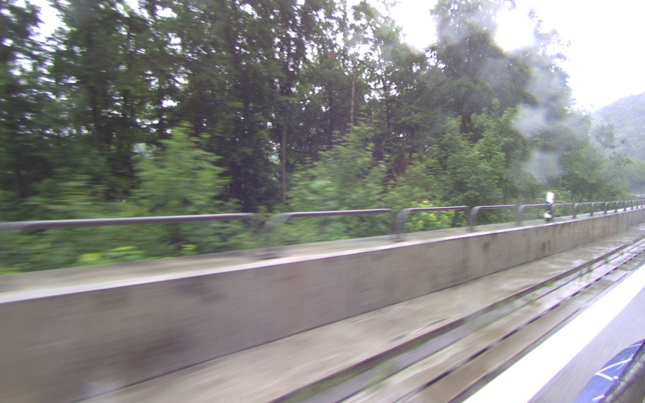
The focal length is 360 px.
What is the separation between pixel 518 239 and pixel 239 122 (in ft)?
49.8

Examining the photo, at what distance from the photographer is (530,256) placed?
7.28 m

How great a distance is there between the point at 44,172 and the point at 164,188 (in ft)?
31.7

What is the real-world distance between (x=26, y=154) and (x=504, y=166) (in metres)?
19.6

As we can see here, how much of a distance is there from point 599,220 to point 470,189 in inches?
177

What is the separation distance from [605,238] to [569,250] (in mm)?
3585

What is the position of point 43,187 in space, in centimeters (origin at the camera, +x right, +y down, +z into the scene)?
(-1047, -49, 1337)

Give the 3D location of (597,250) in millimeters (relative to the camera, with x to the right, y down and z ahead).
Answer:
(6650, 1133, 8812)

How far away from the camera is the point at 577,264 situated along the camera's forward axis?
712 cm

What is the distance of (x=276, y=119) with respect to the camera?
63.8ft

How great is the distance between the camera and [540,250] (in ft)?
24.8

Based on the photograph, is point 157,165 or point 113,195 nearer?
point 157,165

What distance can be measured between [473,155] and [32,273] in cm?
1456

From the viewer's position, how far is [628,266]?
755cm

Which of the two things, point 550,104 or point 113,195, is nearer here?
point 113,195

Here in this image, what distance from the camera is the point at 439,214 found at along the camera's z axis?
1347 centimetres

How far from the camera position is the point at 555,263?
7183 mm

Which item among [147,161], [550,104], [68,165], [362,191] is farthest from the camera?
[550,104]

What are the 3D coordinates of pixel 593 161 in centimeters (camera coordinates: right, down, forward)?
(2301, -331, 3087)

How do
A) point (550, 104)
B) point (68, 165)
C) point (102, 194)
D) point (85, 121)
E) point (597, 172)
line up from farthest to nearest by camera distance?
point (550, 104) > point (597, 172) > point (85, 121) > point (102, 194) > point (68, 165)

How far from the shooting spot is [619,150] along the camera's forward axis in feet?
118

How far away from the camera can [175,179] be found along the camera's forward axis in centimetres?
876
